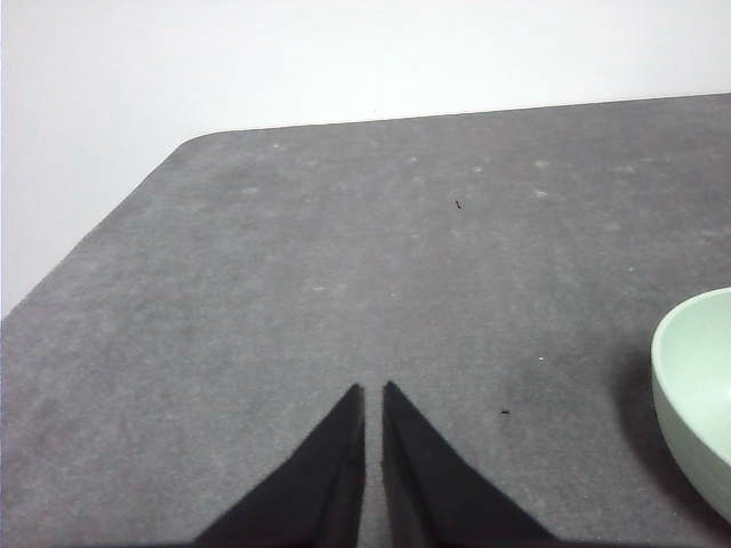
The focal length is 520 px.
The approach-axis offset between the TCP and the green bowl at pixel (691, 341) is 0.110 metres.
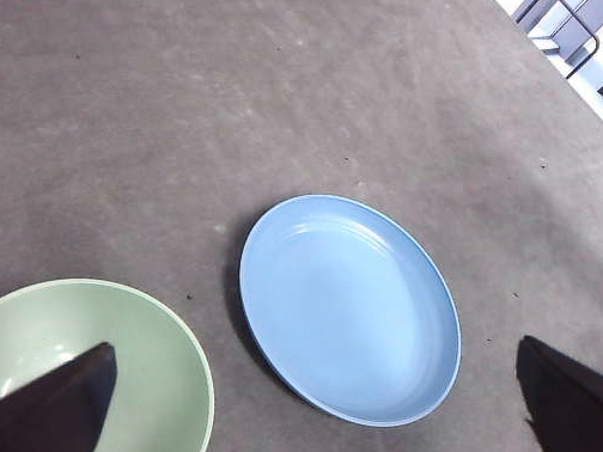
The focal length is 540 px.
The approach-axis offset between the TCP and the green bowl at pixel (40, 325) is 0.166 metres.
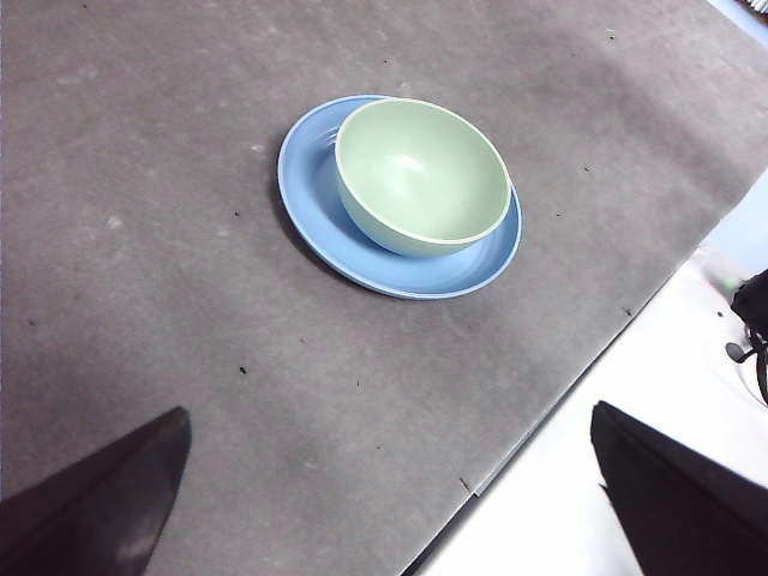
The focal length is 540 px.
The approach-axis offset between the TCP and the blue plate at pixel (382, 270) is 0.282 metres.
